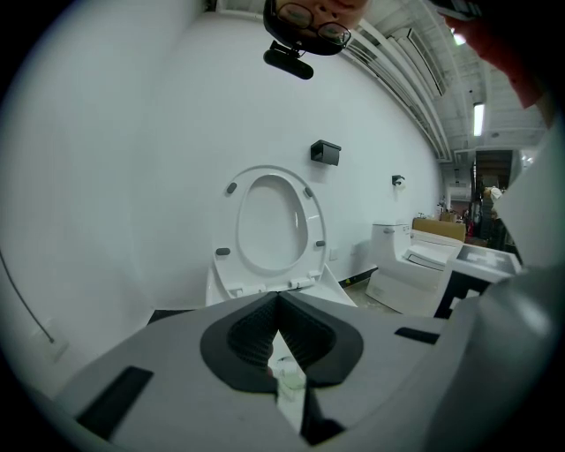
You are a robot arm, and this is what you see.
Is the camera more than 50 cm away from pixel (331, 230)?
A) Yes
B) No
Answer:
A
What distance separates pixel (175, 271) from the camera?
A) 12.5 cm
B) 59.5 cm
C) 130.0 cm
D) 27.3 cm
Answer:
B
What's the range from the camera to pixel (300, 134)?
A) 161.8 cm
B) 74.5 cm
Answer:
B
